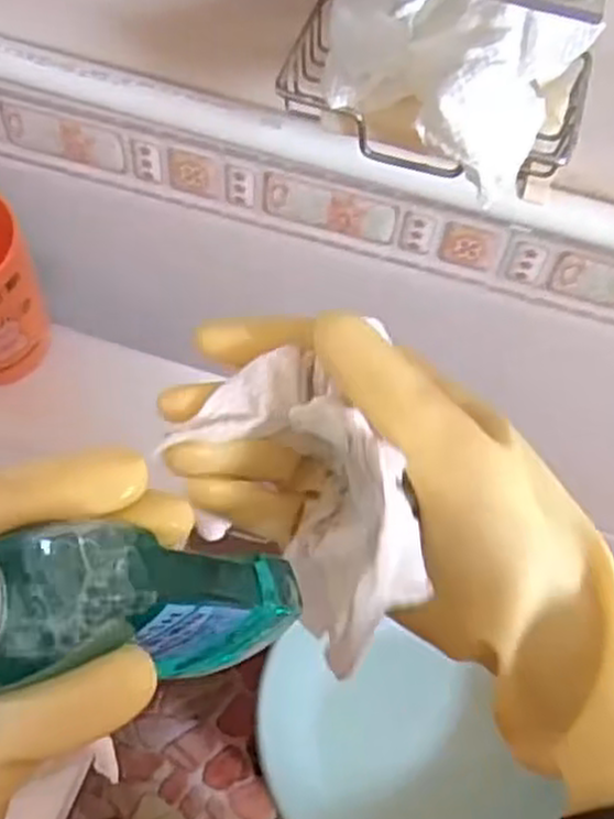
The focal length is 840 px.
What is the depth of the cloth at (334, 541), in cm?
29.6
